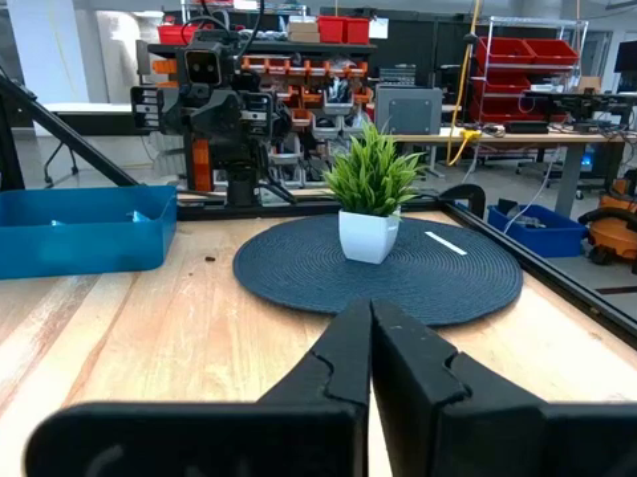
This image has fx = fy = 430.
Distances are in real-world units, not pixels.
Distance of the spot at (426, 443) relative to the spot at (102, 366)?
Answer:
About 14.8 inches
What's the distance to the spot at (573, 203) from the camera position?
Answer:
About 122.9 inches
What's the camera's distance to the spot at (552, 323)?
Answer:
About 17.1 inches
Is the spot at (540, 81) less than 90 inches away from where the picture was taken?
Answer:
No
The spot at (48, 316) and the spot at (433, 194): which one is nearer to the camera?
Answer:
The spot at (48, 316)
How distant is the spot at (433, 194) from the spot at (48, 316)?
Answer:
About 25.4 inches
